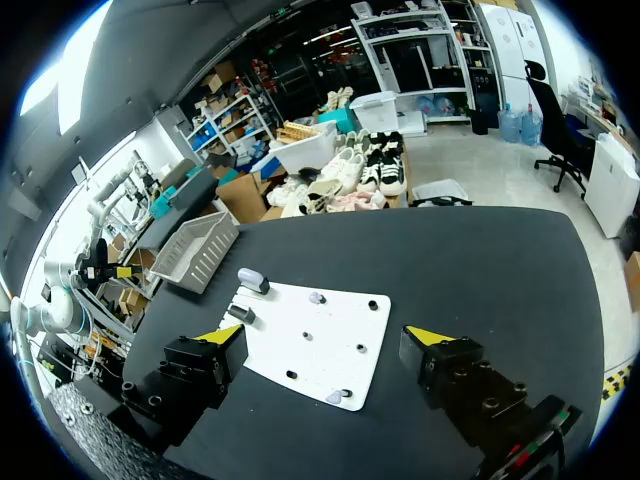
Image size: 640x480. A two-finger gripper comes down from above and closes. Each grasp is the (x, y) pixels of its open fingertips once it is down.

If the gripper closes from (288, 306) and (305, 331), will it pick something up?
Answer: No

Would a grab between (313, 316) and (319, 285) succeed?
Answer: Yes

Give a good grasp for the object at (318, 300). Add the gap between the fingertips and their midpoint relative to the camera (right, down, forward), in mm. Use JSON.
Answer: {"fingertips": [[304, 314], [332, 286]], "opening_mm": 59, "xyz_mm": [-9, 73, 311]}

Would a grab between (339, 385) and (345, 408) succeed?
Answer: Yes

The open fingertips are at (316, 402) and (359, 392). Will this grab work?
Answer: Yes

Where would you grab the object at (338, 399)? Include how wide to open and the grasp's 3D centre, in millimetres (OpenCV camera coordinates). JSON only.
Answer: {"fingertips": [[337, 382], [337, 412]], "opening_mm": 39, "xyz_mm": [15, 171, 203]}

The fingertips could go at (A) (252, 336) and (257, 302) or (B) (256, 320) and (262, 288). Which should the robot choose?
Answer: A

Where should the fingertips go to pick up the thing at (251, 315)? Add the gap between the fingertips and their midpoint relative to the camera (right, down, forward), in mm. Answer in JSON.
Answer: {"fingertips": [[245, 336], [264, 302]], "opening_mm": 70, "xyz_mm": [-118, 115, 330]}

